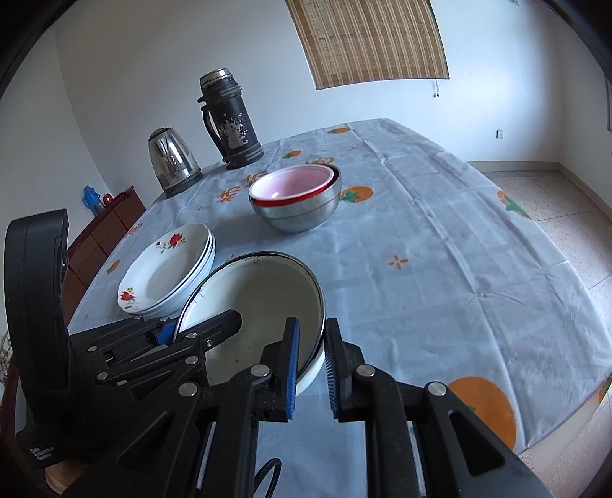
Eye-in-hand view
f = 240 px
Point (224, 324) sits 15cm from the camera.
Measured point to point, point (128, 208) and point (217, 309) are 265cm apart.
Judging by eye, point (128, 208) is 194cm from the camera.
Point (209, 287) is at a depth of 16cm.
From the lens, point (449, 318) is about 17cm away.
